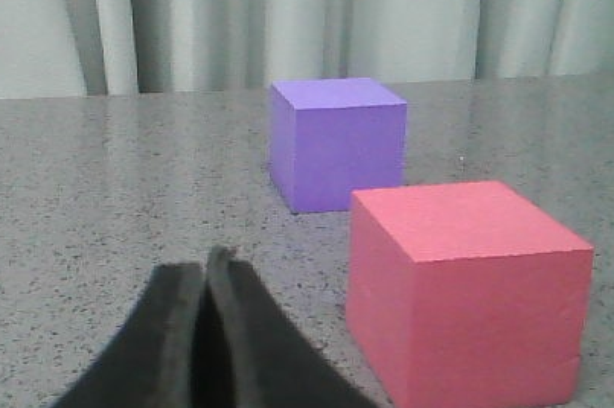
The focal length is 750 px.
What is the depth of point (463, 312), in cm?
23.8
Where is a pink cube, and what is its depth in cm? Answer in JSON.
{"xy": [468, 285], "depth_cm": 23.5}
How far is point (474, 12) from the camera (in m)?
0.665
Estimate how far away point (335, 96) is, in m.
0.410
